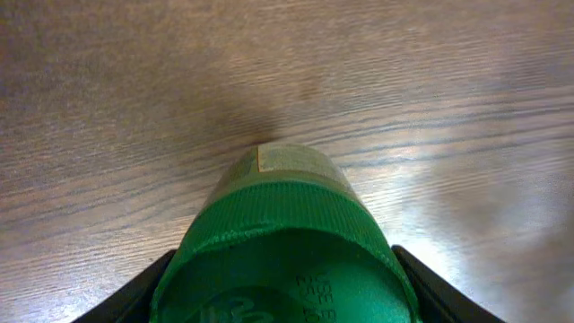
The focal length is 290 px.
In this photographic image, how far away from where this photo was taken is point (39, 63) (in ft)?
0.494

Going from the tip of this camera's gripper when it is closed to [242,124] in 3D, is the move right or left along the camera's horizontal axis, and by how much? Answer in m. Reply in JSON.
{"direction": "left", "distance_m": 0.026}

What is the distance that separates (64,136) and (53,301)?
0.100m

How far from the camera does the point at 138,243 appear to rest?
174mm

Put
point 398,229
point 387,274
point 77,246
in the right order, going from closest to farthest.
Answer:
point 387,274, point 77,246, point 398,229

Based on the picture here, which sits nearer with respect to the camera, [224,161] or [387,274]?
[387,274]

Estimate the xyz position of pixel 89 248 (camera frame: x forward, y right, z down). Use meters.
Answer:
(0.170, -0.117, 0.051)

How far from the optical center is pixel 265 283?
0.061m

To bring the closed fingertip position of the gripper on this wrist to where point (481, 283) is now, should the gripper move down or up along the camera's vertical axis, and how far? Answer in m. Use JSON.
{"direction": "down", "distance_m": 0.059}

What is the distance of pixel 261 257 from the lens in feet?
0.201

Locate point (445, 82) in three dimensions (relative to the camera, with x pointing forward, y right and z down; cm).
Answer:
(18.7, 10.2, -5.1)

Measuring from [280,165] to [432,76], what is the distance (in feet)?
0.465

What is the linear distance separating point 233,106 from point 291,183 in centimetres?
10.6

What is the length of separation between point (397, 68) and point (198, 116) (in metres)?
0.124

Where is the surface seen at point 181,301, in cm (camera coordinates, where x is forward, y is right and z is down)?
(6.3, -2.3, 3.0)

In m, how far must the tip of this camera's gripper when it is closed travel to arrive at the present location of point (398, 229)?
0.131

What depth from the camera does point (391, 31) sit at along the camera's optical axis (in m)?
0.176

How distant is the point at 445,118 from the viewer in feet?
0.626

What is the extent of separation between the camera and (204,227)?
66 millimetres

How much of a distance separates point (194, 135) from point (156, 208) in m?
0.049

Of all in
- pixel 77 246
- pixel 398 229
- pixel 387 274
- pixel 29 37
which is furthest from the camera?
pixel 398 229

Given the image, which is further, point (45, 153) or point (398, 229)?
point (398, 229)

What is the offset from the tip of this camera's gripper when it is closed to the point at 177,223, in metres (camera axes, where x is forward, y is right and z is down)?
(0.081, -0.066, 0.004)

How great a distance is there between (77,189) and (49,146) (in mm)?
27

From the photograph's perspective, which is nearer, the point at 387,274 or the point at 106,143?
the point at 387,274

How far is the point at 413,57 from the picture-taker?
181 mm

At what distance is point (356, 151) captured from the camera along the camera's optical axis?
185 millimetres
